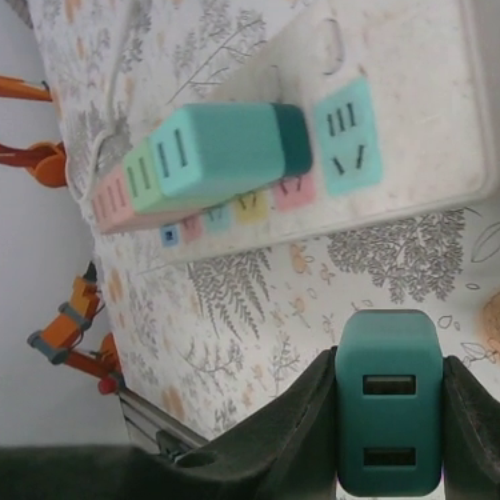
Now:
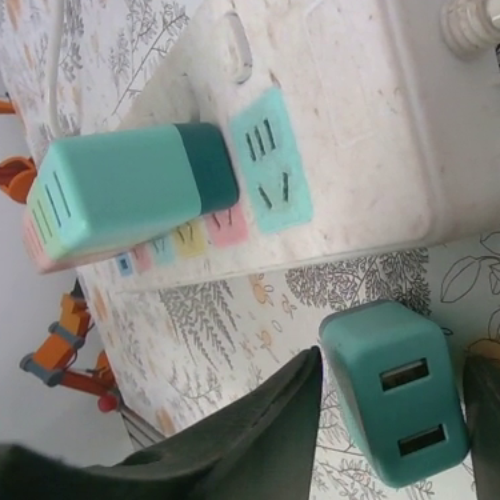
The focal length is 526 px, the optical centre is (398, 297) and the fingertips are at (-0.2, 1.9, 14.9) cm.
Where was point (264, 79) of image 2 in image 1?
[353, 71]
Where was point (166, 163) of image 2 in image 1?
[263, 131]
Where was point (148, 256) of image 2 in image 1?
[200, 226]
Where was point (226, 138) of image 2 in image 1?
[306, 117]
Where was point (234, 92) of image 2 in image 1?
[321, 81]
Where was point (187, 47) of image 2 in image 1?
[280, 44]
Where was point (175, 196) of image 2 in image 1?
[267, 158]
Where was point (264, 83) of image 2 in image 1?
[352, 74]
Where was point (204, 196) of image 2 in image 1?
[287, 162]
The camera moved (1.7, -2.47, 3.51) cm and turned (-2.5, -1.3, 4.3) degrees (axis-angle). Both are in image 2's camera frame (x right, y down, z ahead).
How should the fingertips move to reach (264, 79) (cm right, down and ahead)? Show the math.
Same point in image 1: (353, 71)
Lens distortion: small
Without the rotation = (353, 71) rotated by (2.5, 1.3, -4.3) degrees = (346, 47)
Disparity in x = 346 − 264 = 82 px
Pixels from centre = 346 − 398 = -52 px
Depth = (focal length × move right − pixels from centre × move ahead) ÷ disparity = (526 × 1.7 − (-52) × 3.51) ÷ 82 = (894.2 − (-182.52)) ÷ 82 = 1076.72 ÷ 82 = 13.1 cm
Right of the camera = (x − centre x) × depth ÷ focal length = (264 − 398) × 13.1 ÷ 526 = -3.3 cm
Down from the camera = (y − centre y) × depth ÷ focal length = (79 − 297) × 13.1 ÷ 526 = -5.4 cm
Offset = (right, down, depth) − fingertips = (-3.3, -5.4, 13.1) − (-0.2, 1.9, 14.9) = (-3.1, -7.3, -1.8) cm
Between the fingers? no
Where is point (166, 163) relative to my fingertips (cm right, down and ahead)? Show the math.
Same point in image 1: (263, 131)
Lens distortion: small
Without the rotation = (263, 131) rotated by (2.5, 1.3, -4.3) degrees = (261, 117)
Disparity in x = 261 − 166 = 95 px
Pixels from centre = 261 − 398 = -137 px
Depth = (focal length × move right − pixels from centre × move ahead) ÷ disparity = (526 × 1.7 − (-137) × 3.51) ÷ 95 = (894.2 − (-480.87)) ÷ 95 = 1375.07 ÷ 95 = 14.5 cm
Right of the camera = (x − centre x) × depth ÷ focal length = (166 − 398) × 14.5 ÷ 526 = -6.4 cm
Down from the camera = (y − centre y) × depth ÷ focal length = (163 − 297) × 14.5 ÷ 526 = -3.7 cm
Offset = (right, down, depth) − fingertips = (-6.4, -3.7, 14.5) − (-0.2, 1.9, 14.9) = (-6.2, -5.6, -0.4) cm
Between the fingers? no
